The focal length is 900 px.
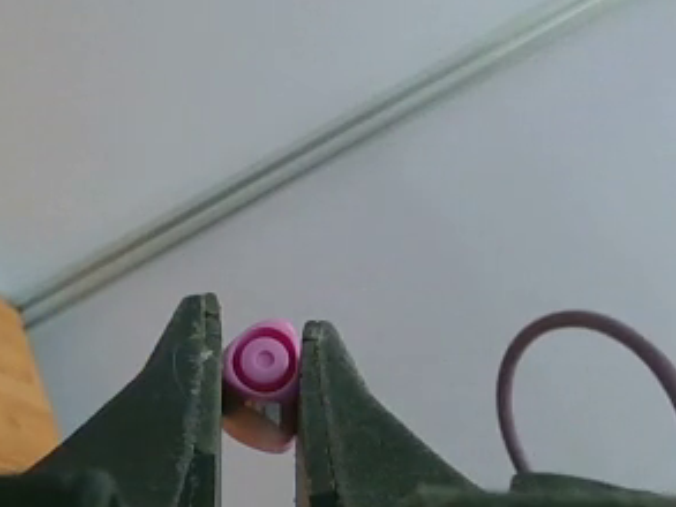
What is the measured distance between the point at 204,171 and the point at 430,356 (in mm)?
293

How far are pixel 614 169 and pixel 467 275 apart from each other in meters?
0.179

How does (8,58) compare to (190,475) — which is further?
(8,58)

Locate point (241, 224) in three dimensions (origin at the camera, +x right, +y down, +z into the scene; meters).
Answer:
(-0.104, -0.031, 0.954)

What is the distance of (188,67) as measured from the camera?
781mm

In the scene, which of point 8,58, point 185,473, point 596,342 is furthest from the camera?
point 596,342

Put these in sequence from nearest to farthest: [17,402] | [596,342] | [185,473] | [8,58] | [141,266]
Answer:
[185,473], [8,58], [17,402], [596,342], [141,266]

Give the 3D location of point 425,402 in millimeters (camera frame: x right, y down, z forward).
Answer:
(79, 137, 847)

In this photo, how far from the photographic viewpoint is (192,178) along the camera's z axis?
922 mm

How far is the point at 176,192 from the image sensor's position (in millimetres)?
928

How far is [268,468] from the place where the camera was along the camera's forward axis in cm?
84.8

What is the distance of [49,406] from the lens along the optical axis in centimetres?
85.1

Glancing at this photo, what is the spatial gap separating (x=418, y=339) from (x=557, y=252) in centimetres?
15.7

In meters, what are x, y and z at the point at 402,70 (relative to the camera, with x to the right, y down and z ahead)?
(0.066, -0.191, 0.941)

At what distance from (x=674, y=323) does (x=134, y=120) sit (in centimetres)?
51.9

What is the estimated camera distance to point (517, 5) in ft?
3.093

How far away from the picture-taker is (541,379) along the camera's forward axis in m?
0.837

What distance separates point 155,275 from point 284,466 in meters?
0.249

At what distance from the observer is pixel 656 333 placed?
83.3 centimetres

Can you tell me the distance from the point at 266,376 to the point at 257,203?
84.0cm

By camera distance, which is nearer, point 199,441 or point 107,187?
point 199,441

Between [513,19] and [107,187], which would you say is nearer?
[107,187]

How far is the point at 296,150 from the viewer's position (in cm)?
95.5
